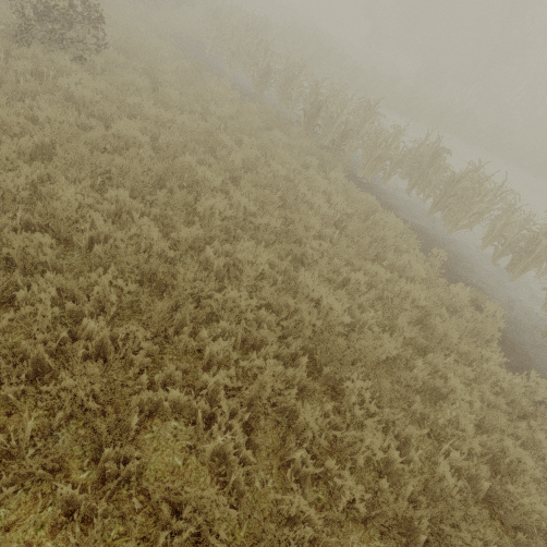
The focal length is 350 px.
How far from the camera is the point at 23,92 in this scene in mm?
6919

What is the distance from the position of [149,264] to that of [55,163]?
2909 millimetres

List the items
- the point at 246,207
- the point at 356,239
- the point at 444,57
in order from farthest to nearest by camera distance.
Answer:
the point at 444,57
the point at 356,239
the point at 246,207

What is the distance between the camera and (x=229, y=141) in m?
8.46

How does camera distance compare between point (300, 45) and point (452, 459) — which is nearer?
point (452, 459)

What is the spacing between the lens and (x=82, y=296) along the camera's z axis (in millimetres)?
4122

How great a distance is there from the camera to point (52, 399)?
353 centimetres

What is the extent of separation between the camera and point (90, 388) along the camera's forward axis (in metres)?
3.31

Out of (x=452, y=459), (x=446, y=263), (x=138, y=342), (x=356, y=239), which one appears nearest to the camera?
(x=138, y=342)

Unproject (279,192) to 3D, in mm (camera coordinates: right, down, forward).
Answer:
(123, -1771, 7424)

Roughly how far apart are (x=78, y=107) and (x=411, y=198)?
9.97m

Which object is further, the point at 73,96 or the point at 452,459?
the point at 73,96

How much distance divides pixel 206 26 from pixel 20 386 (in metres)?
17.6

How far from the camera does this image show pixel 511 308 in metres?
8.54

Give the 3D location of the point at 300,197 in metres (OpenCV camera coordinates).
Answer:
(0.60, -1.74, 7.83)

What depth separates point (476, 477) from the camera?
4459 millimetres

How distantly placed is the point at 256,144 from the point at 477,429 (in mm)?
7695

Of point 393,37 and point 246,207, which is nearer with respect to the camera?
point 246,207

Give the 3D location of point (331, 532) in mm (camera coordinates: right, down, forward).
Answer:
(574, 2557, 3667)

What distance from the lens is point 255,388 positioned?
3.92m

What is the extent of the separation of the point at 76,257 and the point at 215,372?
8.34 ft

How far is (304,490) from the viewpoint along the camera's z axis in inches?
148

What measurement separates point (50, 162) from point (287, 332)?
5183mm
